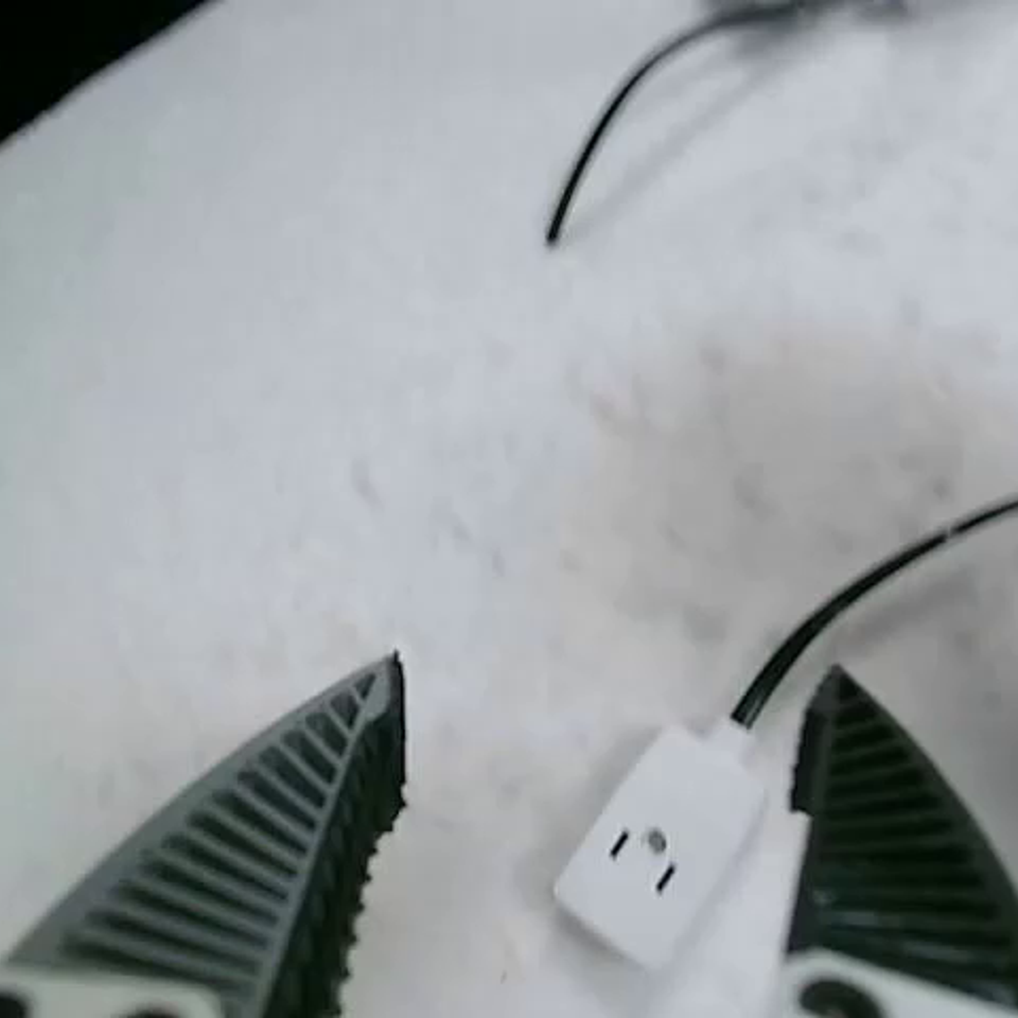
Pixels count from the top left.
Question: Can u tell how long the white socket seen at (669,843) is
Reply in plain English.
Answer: The longest visible dimension of the white socket seen at (669,843) is 5.4 centimeters.

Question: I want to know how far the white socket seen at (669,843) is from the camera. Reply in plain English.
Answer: The white socket seen at (669,843) is at a depth of 20.4 centimeters.

